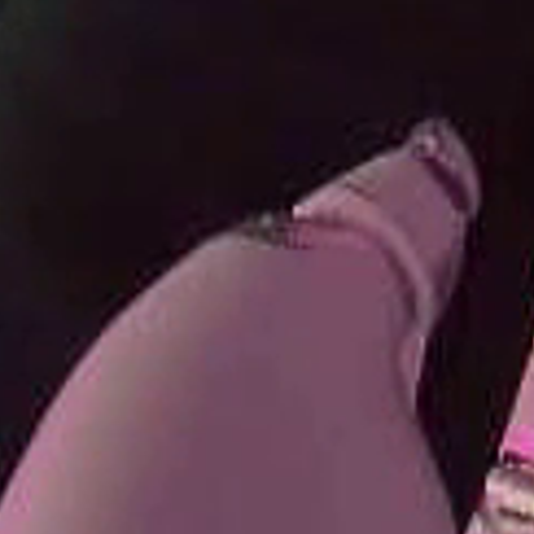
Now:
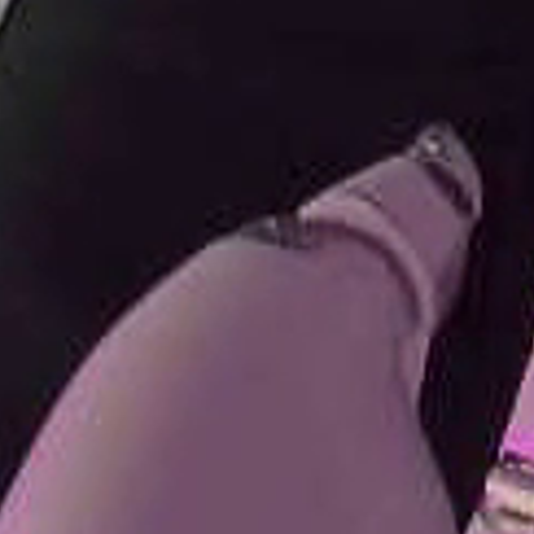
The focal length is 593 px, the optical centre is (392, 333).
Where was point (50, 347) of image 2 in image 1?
[47, 322]
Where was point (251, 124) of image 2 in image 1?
[246, 99]
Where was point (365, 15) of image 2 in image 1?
out of view
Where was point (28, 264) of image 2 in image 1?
[24, 240]
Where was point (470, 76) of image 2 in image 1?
[463, 51]
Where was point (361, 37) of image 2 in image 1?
[355, 12]
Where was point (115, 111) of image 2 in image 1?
[111, 87]
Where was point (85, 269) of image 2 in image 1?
[81, 243]
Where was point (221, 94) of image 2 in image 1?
[216, 69]
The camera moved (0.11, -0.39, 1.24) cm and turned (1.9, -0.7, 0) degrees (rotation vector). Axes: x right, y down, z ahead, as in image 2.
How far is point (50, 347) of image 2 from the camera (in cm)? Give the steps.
In image 1: (47, 322)
Lens distortion: too large to triangulate
Estimated depth ≈ 80.8 cm
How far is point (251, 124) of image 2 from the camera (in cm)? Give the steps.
In image 1: (246, 99)
Lens distortion: too large to triangulate
Estimated depth ≈ 76.0 cm
